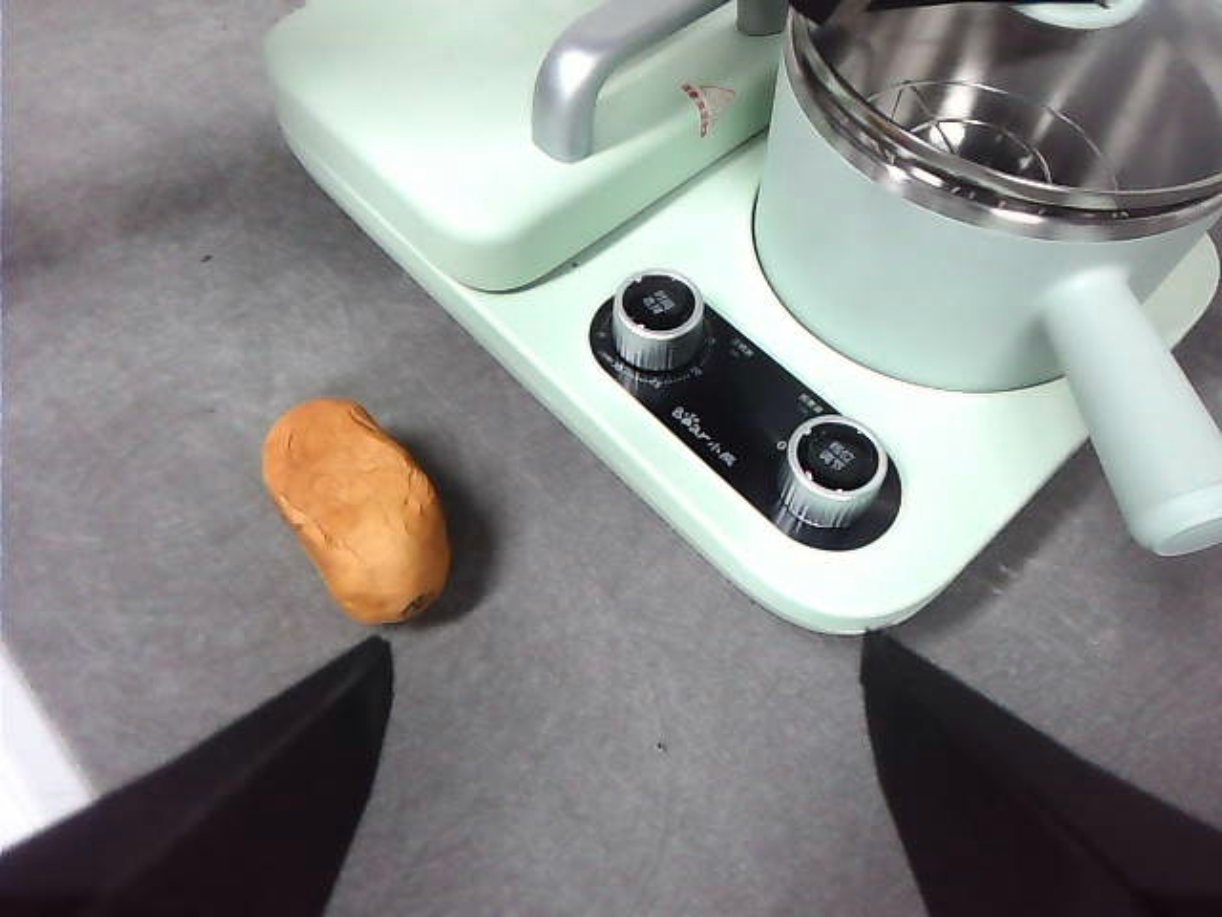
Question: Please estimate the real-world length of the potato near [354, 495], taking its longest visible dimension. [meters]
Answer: It's about 0.091 m long.

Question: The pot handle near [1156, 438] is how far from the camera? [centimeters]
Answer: Its depth is about 23.6 cm.

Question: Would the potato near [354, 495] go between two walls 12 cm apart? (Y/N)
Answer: Y

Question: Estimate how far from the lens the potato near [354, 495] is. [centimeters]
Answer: Approximately 30.5 cm.

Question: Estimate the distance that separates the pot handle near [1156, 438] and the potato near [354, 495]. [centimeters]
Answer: 25.1 cm

